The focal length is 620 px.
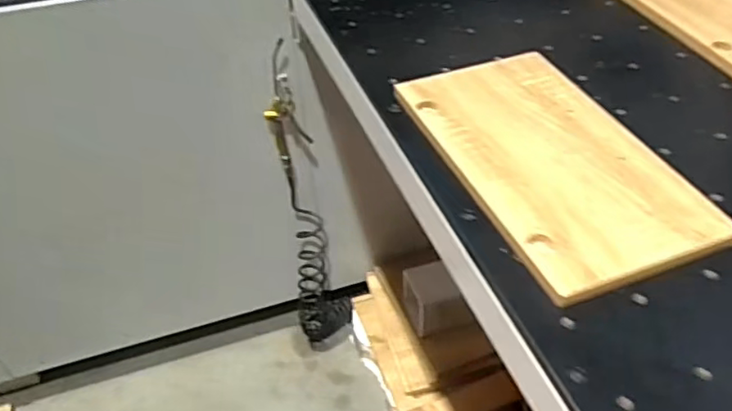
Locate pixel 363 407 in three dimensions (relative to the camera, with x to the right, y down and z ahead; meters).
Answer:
(-0.002, 0.490, 1.455)

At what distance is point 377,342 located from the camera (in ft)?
4.914

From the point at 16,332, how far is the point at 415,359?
0.934m

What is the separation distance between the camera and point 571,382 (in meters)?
0.467

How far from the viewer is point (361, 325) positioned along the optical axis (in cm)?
155.0

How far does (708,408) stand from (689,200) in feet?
0.718

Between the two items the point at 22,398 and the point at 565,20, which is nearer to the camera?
the point at 565,20

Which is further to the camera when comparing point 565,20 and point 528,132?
point 565,20

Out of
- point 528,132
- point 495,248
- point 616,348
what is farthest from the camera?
point 528,132

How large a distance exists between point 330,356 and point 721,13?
110.7 centimetres

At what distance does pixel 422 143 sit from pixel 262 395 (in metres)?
1.020

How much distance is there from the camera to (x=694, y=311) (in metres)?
0.509

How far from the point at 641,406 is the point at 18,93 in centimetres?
129.8

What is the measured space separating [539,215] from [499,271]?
2.67 inches

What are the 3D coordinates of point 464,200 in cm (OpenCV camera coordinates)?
(10.1, -0.2, 62.8)

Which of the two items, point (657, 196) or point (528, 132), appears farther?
point (528, 132)

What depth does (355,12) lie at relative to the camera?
947 mm

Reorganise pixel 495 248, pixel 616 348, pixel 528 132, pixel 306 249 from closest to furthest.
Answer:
pixel 616 348 → pixel 495 248 → pixel 528 132 → pixel 306 249

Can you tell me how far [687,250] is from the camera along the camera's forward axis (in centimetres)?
53.3

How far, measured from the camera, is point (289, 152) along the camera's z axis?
1313 mm

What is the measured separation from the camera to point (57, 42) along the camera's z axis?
1264 mm

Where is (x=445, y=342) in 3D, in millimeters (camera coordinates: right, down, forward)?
(177, 304, 1330)

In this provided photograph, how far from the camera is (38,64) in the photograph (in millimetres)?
1295
